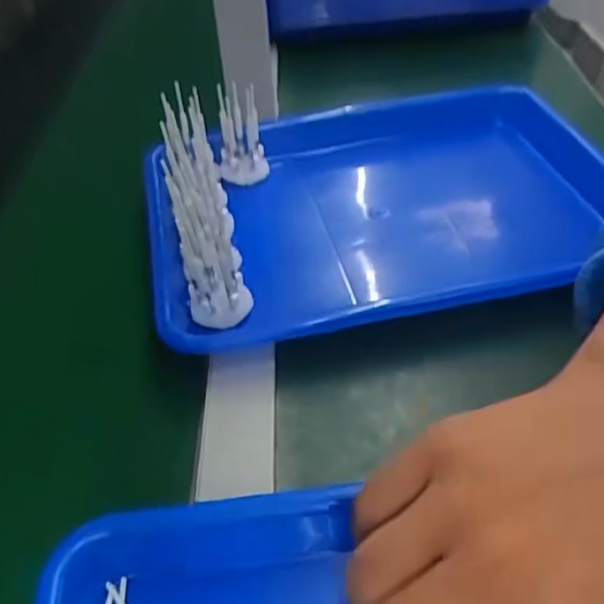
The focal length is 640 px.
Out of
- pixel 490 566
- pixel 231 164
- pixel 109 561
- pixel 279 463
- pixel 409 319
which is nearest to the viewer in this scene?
pixel 490 566

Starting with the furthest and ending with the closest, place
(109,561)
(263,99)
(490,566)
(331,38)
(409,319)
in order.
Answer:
(263,99), (331,38), (409,319), (109,561), (490,566)

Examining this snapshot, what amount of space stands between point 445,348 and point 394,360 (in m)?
0.030

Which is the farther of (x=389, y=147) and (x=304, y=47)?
(x=304, y=47)

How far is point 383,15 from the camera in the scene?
726 mm

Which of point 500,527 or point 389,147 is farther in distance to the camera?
point 389,147

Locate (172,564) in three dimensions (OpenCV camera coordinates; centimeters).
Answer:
(-5.7, 11.5, 27.7)

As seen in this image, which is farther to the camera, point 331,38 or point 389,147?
point 331,38

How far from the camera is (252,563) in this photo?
277 millimetres

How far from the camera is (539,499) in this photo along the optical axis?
0.202 metres

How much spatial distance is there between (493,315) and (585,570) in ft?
0.709

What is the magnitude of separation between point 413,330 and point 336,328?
0.046 meters

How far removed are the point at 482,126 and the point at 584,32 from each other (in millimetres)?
1756

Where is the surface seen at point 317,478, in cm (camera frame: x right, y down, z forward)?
(0.8, 8.9, 32.2)

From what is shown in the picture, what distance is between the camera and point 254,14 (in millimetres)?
931

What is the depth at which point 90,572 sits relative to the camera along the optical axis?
0.270 m

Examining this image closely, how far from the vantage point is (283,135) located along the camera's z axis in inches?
21.03

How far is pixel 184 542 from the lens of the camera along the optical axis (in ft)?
0.912

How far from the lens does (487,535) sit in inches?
7.71

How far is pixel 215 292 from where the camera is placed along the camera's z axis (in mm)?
402

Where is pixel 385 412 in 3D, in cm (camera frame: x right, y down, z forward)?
(4.5, 6.0, 34.6)

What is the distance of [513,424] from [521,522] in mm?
39

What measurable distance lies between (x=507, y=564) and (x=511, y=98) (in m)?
0.466
